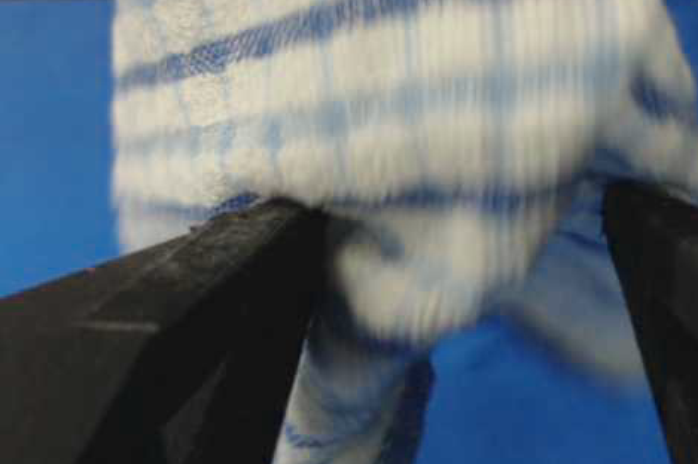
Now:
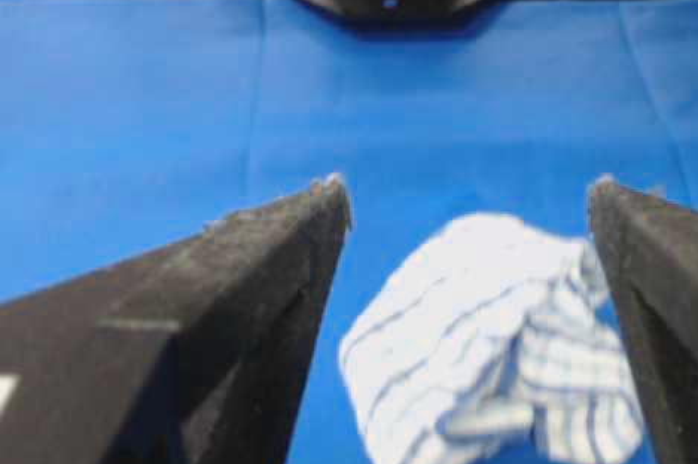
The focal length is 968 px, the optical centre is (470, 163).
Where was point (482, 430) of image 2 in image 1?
out of view
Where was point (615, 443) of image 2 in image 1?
out of view
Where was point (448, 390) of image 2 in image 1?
out of view
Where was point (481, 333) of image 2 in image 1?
out of view
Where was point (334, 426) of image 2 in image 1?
out of view
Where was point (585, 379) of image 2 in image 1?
out of view
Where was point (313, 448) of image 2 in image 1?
out of view
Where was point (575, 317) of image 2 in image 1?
out of view
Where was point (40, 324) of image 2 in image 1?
on the gripper
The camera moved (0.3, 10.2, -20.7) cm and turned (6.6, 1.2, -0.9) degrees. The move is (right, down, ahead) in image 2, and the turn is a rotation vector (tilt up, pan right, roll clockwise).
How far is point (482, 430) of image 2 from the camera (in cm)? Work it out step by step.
In image 1: out of view, so can't triangulate
Depth by eye ~ 43.9 cm
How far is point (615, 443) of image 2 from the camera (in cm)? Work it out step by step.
In image 1: out of view, so can't triangulate
Depth by eye ~ 45.8 cm
